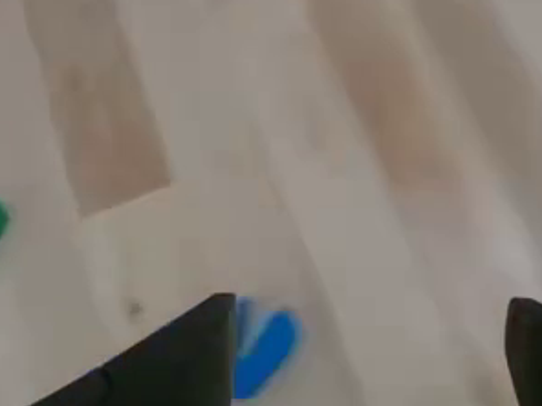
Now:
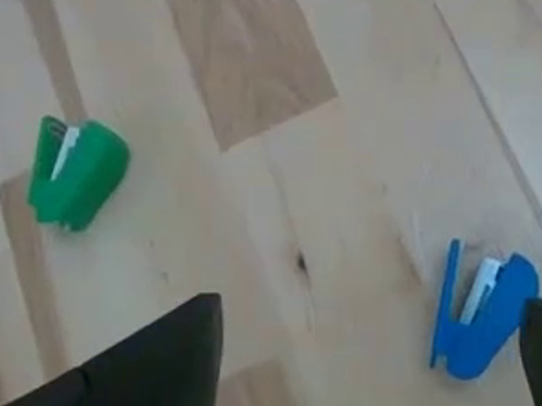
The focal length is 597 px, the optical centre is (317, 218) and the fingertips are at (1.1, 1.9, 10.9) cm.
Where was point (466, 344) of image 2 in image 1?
[243, 372]
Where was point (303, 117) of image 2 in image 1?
[147, 197]
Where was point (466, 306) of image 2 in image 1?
[244, 344]
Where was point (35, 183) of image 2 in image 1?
out of view
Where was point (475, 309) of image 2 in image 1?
[250, 346]
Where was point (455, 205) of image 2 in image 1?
[253, 272]
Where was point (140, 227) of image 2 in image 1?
[12, 277]
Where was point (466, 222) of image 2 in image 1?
[258, 283]
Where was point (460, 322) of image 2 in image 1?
[239, 356]
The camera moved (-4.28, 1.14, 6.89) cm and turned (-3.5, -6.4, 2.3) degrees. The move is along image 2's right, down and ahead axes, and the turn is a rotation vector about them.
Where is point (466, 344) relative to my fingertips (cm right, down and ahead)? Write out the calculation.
Same point in image 1: (243, 372)
Lens distortion: small
Without the rotation = (243, 372) rotated by (3.5, 6.4, -2.3) degrees = (316, 334)
Shift in x = 316 - 466 = -150 px
Pixels from centre = 316 - 317 = -1 px
Depth = (focal length × move right - pixels from centre × move ahead) / shift = (597 × (-4.28) - (-1) × 6.89) / (-150) = (-2555.16 - (-6.89)) / (-150) = -2548.27 / (-150) = 17.0 cm
Right of the camera = (x - centre x) × depth / focal length = (466 - 317) × 17.0 / 597 = 4.2 cm
Down from the camera = (y - centre y) × depth / focal length = (344 - 218) × 17.0 / 597 = 3.6 cm
From the fingertips = (right, down, depth) - fingertips = (4.2, 3.6, 17.0) - (1.1, 1.9, 10.9) = (3.1, 1.7, 6.1) cm
Is that point where the fingertips would close? no
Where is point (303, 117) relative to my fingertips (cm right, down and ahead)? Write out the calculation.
Same point in image 1: (147, 197)
Lens distortion: small
Without the rotation = (147, 197) rotated by (3.5, 6.4, -2.3) degrees = (215, 167)
Shift in x = 215 - 303 = -88 px
Pixels from centre = 215 - 317 = -102 px
Depth = (focal length × move right - pixels from centre × move ahead) / shift = (597 × (-4.28) - (-102) × 6.89) / (-88) = (-2555.16 - (-702.78)) / (-88) = -1852.38 / (-88) = 21.0 cm
Right of the camera = (x - centre x) × depth / focal length = (303 - 317) × 21.0 / 597 = -0.5 cm
Down from the camera = (y - centre y) × depth / focal length = (117 - 218) × 21.0 / 597 = -3.6 cm
From the fingertips = (right, down, depth) - fingertips = (-0.5, -3.6, 21.0) - (1.1, 1.9, 10.9) = (-1.6, -5.5, 10.1) cm
Is that point where the fingertips would close? no
